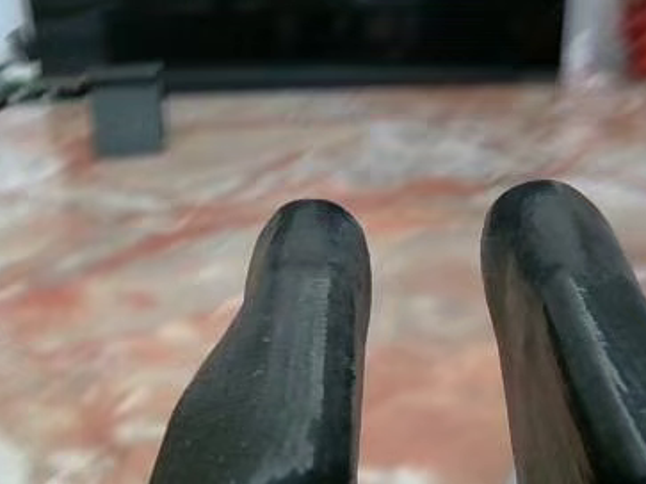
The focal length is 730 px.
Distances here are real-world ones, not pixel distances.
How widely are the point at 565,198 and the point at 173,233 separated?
0.442 meters

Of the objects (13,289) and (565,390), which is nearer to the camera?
(565,390)

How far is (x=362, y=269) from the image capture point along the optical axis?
0.301 feet

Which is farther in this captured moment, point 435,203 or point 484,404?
point 435,203

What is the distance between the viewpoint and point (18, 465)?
308mm

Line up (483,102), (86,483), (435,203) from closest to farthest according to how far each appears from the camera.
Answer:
(86,483)
(435,203)
(483,102)

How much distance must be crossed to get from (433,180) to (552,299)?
0.531 metres

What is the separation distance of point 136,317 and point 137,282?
43 mm

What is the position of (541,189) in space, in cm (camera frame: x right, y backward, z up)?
(3.1, -9.9, 0.7)

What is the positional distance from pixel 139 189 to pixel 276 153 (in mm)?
137

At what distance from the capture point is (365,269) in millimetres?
93

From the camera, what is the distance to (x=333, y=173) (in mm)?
618

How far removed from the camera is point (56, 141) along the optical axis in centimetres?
73.8

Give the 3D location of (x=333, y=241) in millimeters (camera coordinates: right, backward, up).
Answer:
(2, -92, 0)

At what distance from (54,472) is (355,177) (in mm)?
363

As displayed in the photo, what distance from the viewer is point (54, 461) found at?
309mm

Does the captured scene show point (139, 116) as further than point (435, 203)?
Yes

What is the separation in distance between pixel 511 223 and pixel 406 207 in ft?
1.490

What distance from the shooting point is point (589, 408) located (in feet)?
0.201

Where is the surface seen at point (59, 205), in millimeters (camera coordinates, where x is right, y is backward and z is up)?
(-203, -576, 29)

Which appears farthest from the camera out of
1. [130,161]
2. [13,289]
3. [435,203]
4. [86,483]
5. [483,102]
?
[483,102]

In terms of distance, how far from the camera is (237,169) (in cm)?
63.7

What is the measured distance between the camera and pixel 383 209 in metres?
0.543
